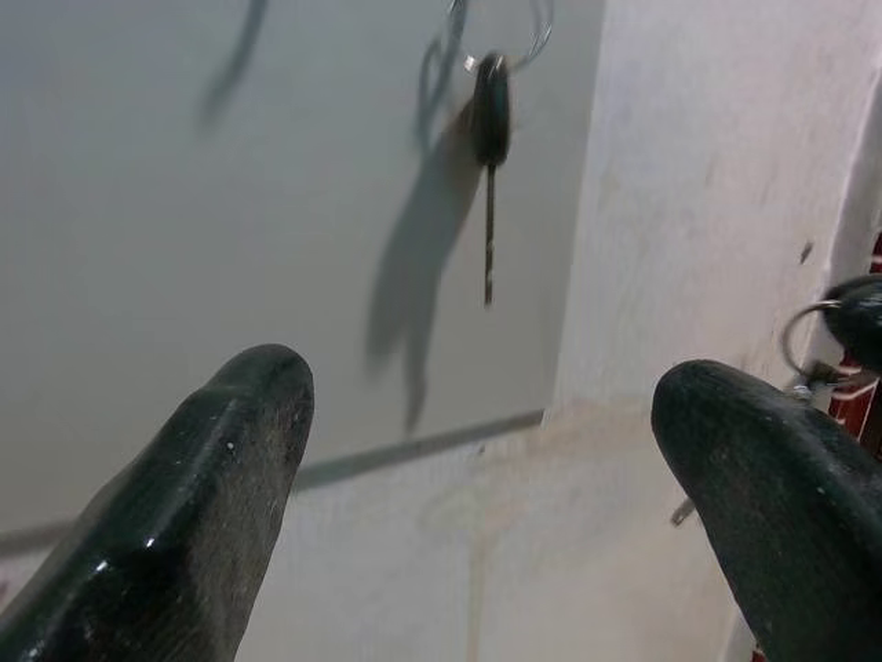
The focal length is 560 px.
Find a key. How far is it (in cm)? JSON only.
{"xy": [491, 104], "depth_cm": 17.2}
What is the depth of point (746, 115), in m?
0.29
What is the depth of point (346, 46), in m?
0.17
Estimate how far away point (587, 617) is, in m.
0.34
